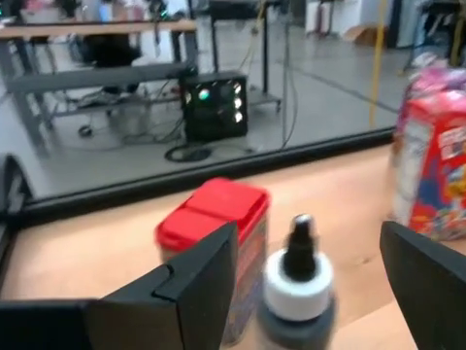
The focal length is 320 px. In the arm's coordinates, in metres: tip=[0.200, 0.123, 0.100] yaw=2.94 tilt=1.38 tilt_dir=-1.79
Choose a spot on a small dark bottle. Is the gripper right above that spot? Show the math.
Small dark bottle: pixel (298, 282)
Spot straight below the gripper: (298, 289)
Offset right in the image ≈ 0.000 m
Offset up in the image ≈ 0.003 m
Image right, in the arm's axes = (cos(yaw), sin(yaw)) = (cos(2.94), sin(2.94)) = (-0.980, 0.200)
Image up, in the arm's axes = (-sin(yaw), cos(yaw)) = (-0.200, -0.980)
Move = offset right · image right + offset up · image up = 0.000 · (-0.980, 0.200) + 0.003 · (-0.200, -0.980) = (-0.001, -0.003) m
New position = tip + move = (0.200, 0.123) + (-0.001, -0.003) = (0.199, 0.120) m
Length of the move = √((-0.001)² + (-0.003)²) = 0.003 m
Lined up (within 0.02 m)? 0.003 < 0.02, so yes
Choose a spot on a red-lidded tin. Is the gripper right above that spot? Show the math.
Red-lidded tin: pixel (219, 205)
Spot straight below the gripper: (298, 289)
Offset right in the image ≈ -0.041 m
Offset up in the image ≈ 0.066 m
Image right, in the arm's axes = (cos(yaw), sin(yaw)) = (cos(2.94), sin(2.94)) = (-0.980, 0.200)
Image up, in the arm's axes = (-sin(yaw), cos(yaw)) = (-0.200, -0.980)
Move = offset right · image right + offset up · image up = -0.041 · (-0.980, 0.200) + 0.066 · (-0.200, -0.980) = (0.027, -0.073) m
New position = tip + move = (0.200, 0.123) + (0.027, -0.073) = (0.227, 0.050) m
Length of the move = √(0.027² + (-0.073)²) = 0.078 m
Lined up (within 0.02 m)? 0.078 ≥ 0.02, so no
